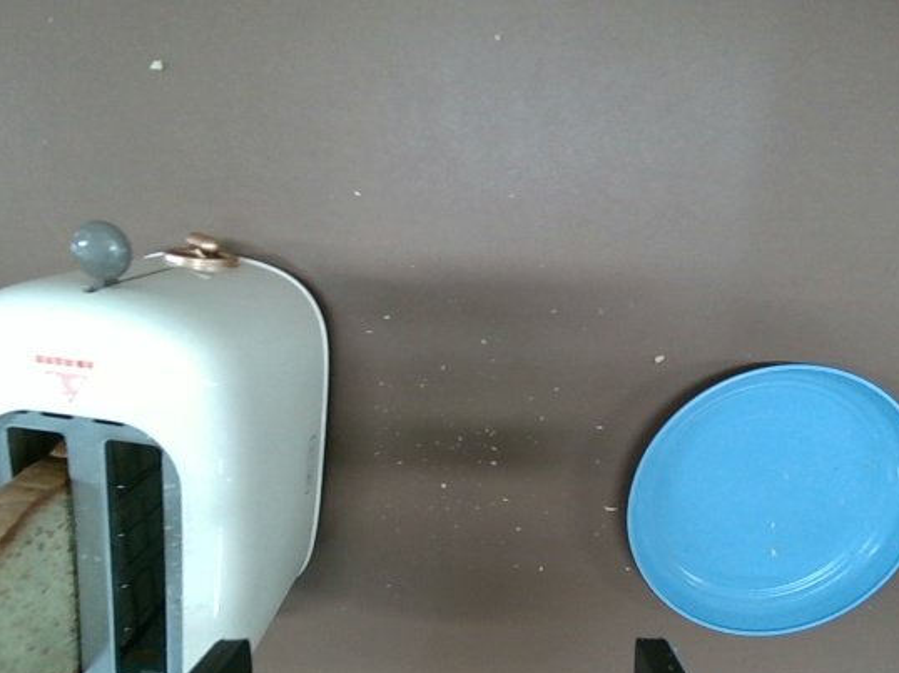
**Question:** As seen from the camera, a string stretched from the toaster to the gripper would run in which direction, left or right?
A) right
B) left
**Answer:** A

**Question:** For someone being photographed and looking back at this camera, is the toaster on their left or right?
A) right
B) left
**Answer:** A

